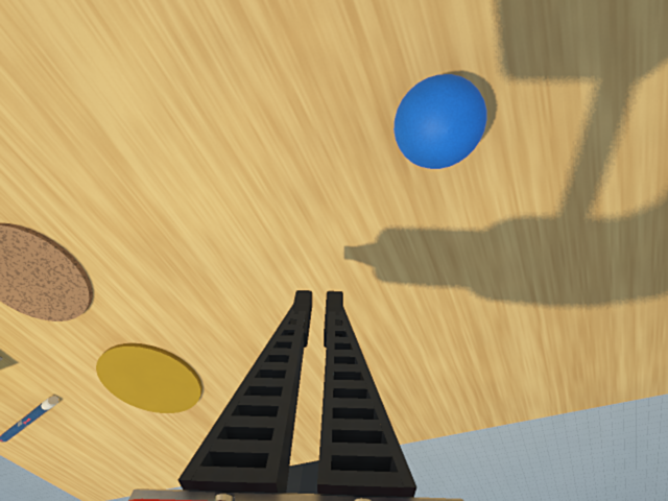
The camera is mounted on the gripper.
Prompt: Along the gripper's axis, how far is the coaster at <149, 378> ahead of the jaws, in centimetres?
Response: about 5.1 cm

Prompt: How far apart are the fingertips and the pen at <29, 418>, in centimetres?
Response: about 37.6 cm

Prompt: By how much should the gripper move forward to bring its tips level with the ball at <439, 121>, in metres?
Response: about 0.008 m

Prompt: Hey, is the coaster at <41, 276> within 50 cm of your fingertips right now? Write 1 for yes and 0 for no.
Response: 1

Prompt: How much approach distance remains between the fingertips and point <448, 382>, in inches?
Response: about 1.8 in

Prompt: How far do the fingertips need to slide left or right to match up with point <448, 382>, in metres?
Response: 0.108 m to the right

